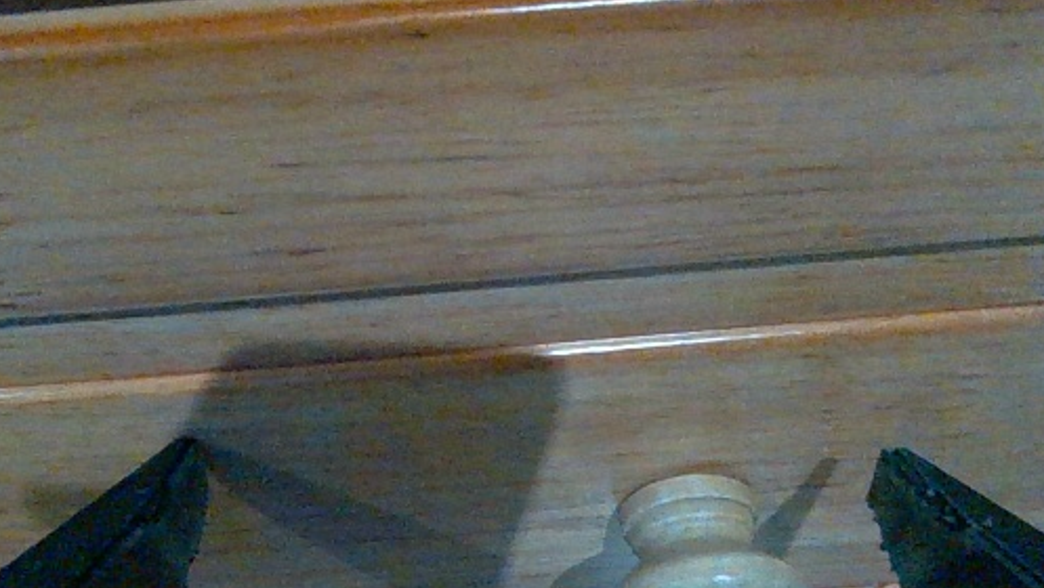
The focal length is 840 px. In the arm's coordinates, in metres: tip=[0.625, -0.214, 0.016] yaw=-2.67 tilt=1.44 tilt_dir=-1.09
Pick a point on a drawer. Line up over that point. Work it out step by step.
Drawer: at (423, 141)
Spot straight below the gripper: (535, 476)
Gap right in the image ~ -0.010 m
Gap up in the image ~ -0.003 m
Image right, in the arm's axes = (cos(yaw), sin(yaw)) = (cos(-2.67), sin(-2.67)) = (-0.891, -0.454)
Image up, in the arm's axes = (-sin(yaw), cos(yaw)) = (0.454, -0.891)
Move = gap right * image right + gap up * image up = -0.010 * (-0.891, -0.454) + (-0.003) * (0.454, -0.891) = (0.008, 0.007) m
Target = tip + move = (0.625, -0.214) + (0.008, 0.007) = (0.633, -0.207) m
Length of the move = sqrt(0.008**2 + 0.007**2) = 0.011 m
Lined up before moving (within 0.02 m)? 0.011 < 0.02, so yes
